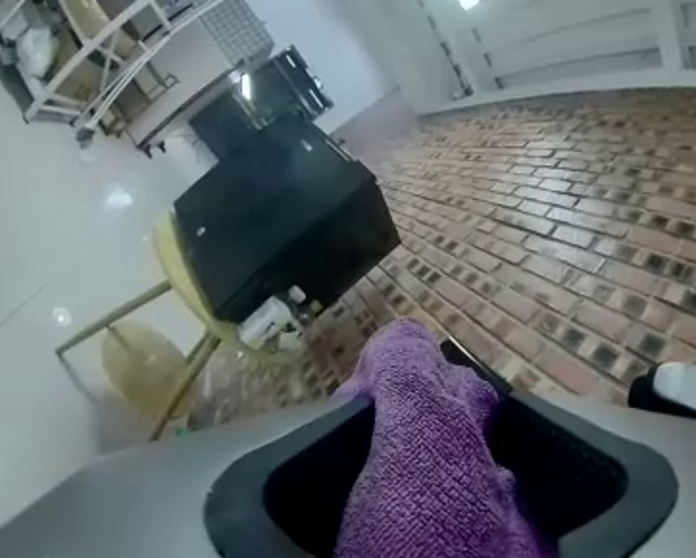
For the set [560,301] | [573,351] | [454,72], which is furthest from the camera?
[454,72]

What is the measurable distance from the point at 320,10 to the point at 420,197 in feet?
10.544

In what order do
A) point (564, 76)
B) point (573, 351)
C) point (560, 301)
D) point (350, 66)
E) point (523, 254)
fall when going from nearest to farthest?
point (573, 351), point (560, 301), point (523, 254), point (564, 76), point (350, 66)

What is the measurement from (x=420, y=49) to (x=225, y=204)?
8.237ft

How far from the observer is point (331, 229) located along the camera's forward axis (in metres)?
0.686

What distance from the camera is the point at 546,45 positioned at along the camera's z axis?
1.261m

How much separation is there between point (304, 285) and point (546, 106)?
4.786 ft

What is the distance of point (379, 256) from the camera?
925 mm

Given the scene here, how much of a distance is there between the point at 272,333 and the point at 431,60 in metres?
2.755

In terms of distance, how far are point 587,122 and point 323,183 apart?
1086mm

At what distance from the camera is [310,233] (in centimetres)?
65.9

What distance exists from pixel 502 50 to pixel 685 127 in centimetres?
179.4

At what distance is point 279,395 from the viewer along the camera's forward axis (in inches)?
38.40

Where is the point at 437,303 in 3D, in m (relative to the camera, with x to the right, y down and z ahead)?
(0.241, 0.070, 0.773)

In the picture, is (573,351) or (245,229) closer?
(573,351)

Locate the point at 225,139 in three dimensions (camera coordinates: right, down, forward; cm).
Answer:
(-163.1, -169.6, 350.2)

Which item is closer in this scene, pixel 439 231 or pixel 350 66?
pixel 439 231

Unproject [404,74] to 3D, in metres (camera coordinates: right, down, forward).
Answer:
(0.434, -1.933, 2.309)

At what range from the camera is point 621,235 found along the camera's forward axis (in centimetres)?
46.7

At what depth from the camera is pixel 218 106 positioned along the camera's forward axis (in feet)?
10.766

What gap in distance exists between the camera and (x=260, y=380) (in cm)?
112.2

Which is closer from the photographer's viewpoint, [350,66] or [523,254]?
[523,254]

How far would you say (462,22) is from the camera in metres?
1.729
